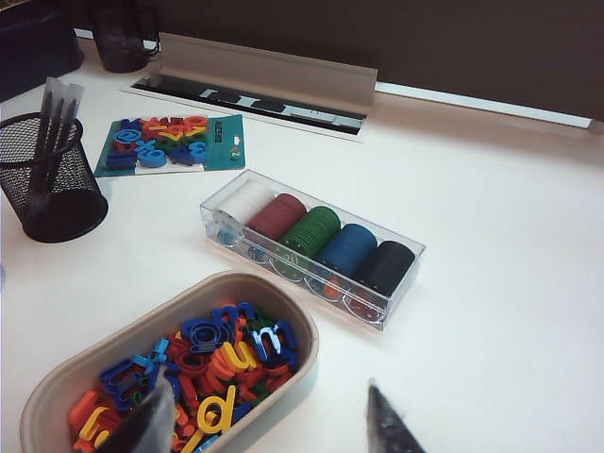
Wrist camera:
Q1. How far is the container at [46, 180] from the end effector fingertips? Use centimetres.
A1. 37.6 cm.

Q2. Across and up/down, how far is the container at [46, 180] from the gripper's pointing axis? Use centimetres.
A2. Left: 23.1 cm / down: 8.7 cm.

